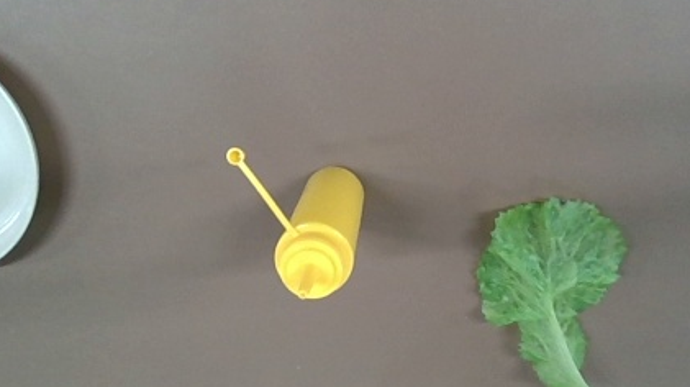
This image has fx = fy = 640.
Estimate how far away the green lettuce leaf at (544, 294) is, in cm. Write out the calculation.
Physical span: about 13.7 cm
Edge pixels: (530, 362), (564, 200)
Apparent span = sqrt((564 - 530)^2 + (362 - 200)^2) = 166 px
Distance = focal length * physical span / apparent span = 640 * 13.7 / 166 = 52.8 cm
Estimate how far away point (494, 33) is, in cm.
46.7
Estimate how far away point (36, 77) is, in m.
0.494
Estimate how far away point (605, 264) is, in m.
0.498
